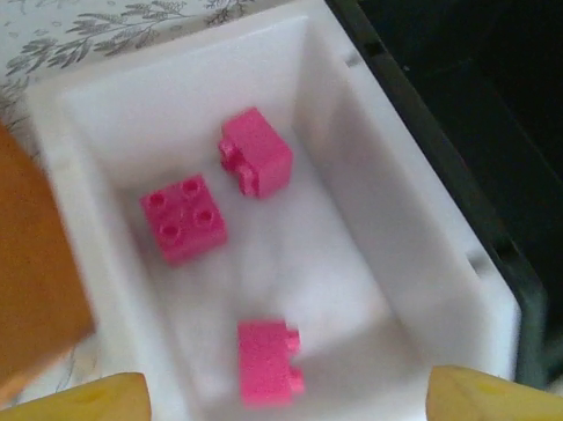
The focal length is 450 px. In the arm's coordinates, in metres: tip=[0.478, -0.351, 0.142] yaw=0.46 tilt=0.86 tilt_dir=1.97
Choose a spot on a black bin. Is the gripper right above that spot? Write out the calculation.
Black bin: at (484, 88)
Spot straight below the gripper: (271, 406)
Offset right in the picture ~ 0.126 m
Offset up in the picture ~ 0.173 m
Picture right, in the arm's axes = (cos(yaw), sin(yaw)) = (cos(0.46), sin(0.46)) = (0.896, 0.444)
Picture up, in the arm's axes = (-sin(yaw), cos(yaw)) = (-0.444, 0.896)
Move = offset right * picture right + offset up * picture up = 0.126 * (0.896, 0.444) + 0.173 * (-0.444, 0.896) = (0.036, 0.211) m
Goal = tip + move = (0.478, -0.351) + (0.036, 0.211) = (0.514, -0.140) m
Length of the move = sqrt(0.036**2 + 0.211**2) = 0.214 m
Lined up (within 0.02 m)? 0.214 >= 0.02, so no
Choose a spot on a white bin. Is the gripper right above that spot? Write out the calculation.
White bin: at (403, 250)
Spot straight below the gripper: (271, 406)
Offset right in the picture ~ 0.052 m
Offset up in the picture ~ 0.058 m
Picture right, in the arm's axes = (cos(yaw), sin(yaw)) = (cos(0.46), sin(0.46)) = (0.896, 0.444)
Picture up, in the arm's axes = (-sin(yaw), cos(yaw)) = (-0.444, 0.896)
Move = offset right * picture right + offset up * picture up = 0.052 * (0.896, 0.444) + 0.058 * (-0.444, 0.896) = (0.021, 0.075) m
Goal = tip + move = (0.478, -0.351) + (0.021, 0.075) = (0.499, -0.276) m
Length of the move = sqrt(0.021**2 + 0.075**2) = 0.078 m
Lined up (within 0.02 m)? 0.078 >= 0.02, so no
